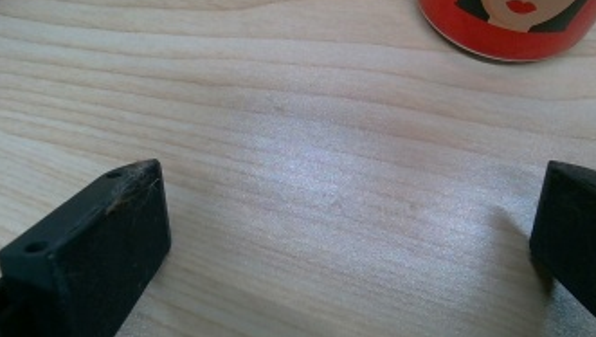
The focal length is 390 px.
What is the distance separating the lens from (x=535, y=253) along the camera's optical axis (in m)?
0.091

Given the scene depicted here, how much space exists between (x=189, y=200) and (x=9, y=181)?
5.0 centimetres

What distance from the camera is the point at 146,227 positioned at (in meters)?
0.075

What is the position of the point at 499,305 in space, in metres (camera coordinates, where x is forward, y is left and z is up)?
(0.090, -0.047, -0.032)

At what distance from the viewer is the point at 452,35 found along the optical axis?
11.5 centimetres

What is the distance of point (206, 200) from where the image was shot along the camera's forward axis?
0.103m

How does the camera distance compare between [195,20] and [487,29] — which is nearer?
[487,29]

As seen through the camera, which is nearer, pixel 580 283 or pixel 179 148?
pixel 580 283

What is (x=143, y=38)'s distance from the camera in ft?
0.416

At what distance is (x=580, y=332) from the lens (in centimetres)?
8.7

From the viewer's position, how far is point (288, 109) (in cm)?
11.4

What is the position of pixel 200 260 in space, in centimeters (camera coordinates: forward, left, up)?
(9.7, 2.4, -2.2)

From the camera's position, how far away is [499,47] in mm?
111

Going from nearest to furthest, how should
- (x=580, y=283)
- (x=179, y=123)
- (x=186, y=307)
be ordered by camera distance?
(x=580, y=283) → (x=186, y=307) → (x=179, y=123)

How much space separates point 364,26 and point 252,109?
0.047m

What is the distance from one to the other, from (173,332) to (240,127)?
0.055m

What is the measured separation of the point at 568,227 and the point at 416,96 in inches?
2.16

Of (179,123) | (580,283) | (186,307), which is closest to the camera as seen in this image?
(580,283)

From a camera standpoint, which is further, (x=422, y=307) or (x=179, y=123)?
(x=179, y=123)

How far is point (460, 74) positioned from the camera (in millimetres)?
117

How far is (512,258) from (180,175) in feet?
0.287

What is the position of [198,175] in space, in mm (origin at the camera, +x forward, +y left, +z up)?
(106, 26, -2)

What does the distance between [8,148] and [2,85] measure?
0.91 inches
